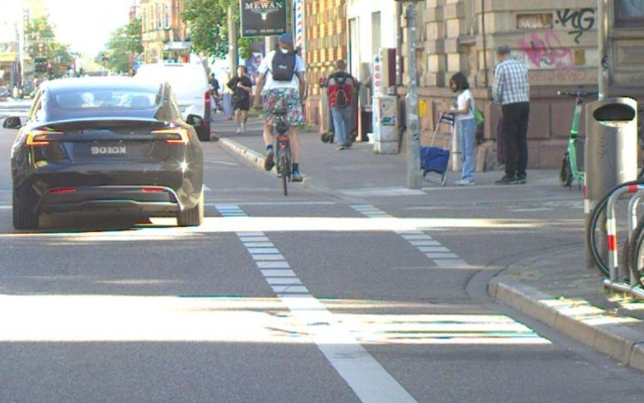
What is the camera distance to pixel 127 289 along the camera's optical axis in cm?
2006

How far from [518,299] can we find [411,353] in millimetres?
4416

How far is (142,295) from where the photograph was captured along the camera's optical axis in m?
19.8

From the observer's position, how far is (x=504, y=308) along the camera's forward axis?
19.0 metres

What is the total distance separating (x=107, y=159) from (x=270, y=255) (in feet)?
10.3

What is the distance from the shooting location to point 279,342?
53.7 ft

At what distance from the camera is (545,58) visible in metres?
38.9

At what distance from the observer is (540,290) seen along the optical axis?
1945 cm

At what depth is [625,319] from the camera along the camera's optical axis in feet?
55.2

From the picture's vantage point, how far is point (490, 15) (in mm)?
42734

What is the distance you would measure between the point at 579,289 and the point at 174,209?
780 centimetres

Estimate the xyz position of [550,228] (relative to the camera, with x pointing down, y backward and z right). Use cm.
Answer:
(25, -2667, 213)

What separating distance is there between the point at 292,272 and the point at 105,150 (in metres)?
4.60

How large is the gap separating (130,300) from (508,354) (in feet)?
14.1

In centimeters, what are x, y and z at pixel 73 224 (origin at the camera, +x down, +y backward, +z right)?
(22, -2782, -245)

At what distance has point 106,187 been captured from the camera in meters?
26.1

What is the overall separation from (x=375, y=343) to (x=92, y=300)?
345 cm

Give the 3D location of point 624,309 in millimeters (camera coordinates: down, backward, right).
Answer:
(649, -17429, 1843)
